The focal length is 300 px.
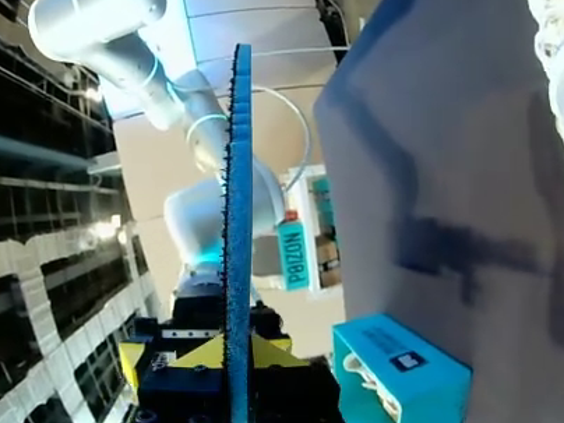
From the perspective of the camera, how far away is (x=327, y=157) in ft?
3.185

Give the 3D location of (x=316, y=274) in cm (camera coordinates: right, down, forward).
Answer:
(21.7, 38.5, 179.5)

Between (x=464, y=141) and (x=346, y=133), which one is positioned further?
(x=346, y=133)

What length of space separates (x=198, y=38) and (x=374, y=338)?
7.719 ft

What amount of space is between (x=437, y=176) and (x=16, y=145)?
5.497 m

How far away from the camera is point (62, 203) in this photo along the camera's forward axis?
4725 mm

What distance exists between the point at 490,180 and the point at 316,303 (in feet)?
7.840

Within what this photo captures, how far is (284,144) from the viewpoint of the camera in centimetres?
216.6

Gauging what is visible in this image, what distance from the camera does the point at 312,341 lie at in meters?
2.627

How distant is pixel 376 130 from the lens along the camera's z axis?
0.609 meters

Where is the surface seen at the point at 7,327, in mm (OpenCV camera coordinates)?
(-4191, 1806, 2818)

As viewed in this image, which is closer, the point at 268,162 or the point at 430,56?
the point at 430,56

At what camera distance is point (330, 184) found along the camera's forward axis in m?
0.992

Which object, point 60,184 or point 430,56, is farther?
point 60,184

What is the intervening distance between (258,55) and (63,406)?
239.88 inches

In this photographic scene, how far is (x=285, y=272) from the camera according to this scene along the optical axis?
5.854 feet

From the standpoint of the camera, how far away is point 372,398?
0.697m

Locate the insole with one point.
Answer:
[236,204]
